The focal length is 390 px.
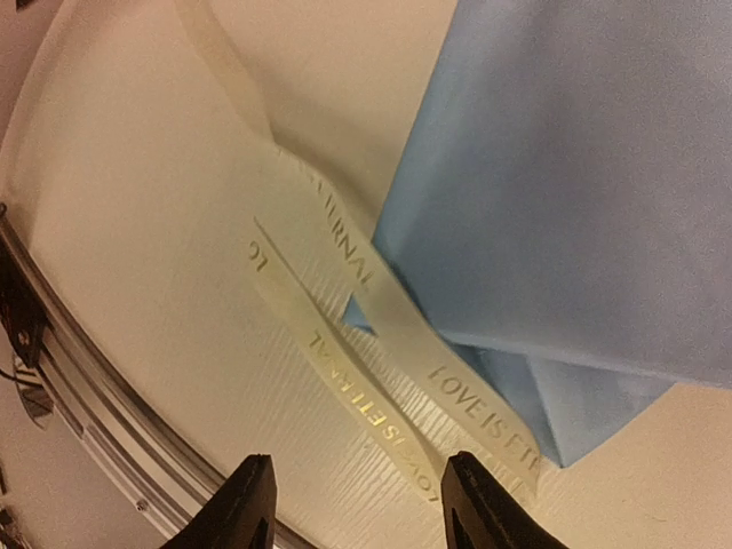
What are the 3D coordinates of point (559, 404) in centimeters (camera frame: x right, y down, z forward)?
(9.4, 6.0, 16.1)

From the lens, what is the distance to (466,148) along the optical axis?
15.0 centimetres

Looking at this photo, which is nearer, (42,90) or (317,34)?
(317,34)

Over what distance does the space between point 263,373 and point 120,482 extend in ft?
0.632

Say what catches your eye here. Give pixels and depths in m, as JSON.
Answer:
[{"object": "paper", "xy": [571, 172], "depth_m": 0.133}]

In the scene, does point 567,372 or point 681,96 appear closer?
point 681,96

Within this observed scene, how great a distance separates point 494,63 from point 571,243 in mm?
80

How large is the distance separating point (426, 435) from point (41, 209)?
39.5 centimetres

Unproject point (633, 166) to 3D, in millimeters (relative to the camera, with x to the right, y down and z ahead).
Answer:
(105, -42, 122)

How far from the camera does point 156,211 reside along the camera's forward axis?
24.6 centimetres

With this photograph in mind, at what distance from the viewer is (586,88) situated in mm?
126

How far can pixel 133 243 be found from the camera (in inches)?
10.04

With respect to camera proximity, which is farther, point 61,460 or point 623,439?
point 61,460

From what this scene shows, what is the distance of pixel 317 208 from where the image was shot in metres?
0.209

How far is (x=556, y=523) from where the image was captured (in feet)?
0.573

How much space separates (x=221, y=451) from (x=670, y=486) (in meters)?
0.285

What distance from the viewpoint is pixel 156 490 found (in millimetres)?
250

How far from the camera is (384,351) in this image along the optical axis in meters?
0.201
